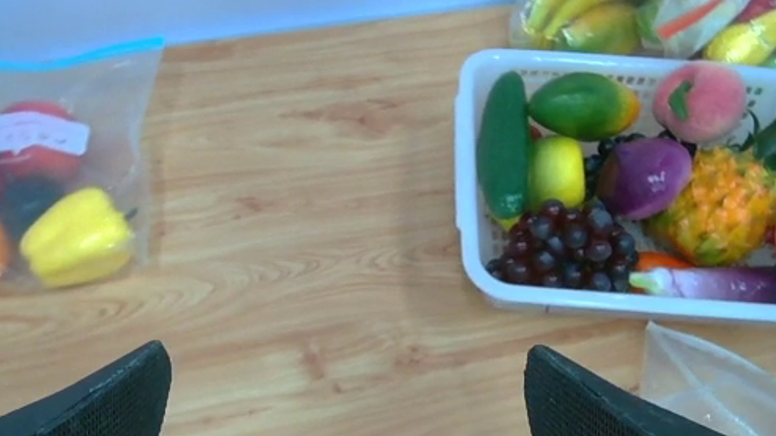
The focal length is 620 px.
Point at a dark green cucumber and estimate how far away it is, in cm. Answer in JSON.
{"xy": [501, 150], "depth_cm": 52.1}
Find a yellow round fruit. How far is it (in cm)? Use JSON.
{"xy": [556, 177], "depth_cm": 53.6}
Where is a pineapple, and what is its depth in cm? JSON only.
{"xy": [735, 197], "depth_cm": 51.3}
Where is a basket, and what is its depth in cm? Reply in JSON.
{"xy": [479, 63], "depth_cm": 57.6}
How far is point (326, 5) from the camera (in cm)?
74.1
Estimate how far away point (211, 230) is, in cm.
61.0
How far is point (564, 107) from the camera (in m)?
0.532
